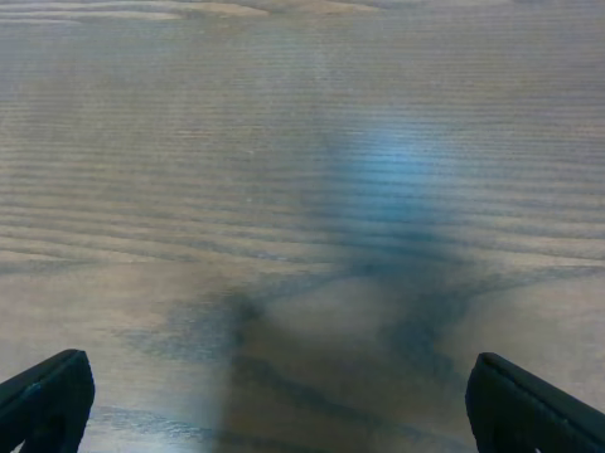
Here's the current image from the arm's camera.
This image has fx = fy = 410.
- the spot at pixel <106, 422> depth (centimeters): 17
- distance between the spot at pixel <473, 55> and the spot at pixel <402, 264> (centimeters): 14
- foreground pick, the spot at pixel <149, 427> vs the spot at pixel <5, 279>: spot at pixel <149, 427>
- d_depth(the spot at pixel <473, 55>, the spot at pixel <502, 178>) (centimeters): 4
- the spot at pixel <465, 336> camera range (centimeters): 18
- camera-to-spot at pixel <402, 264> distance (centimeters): 20
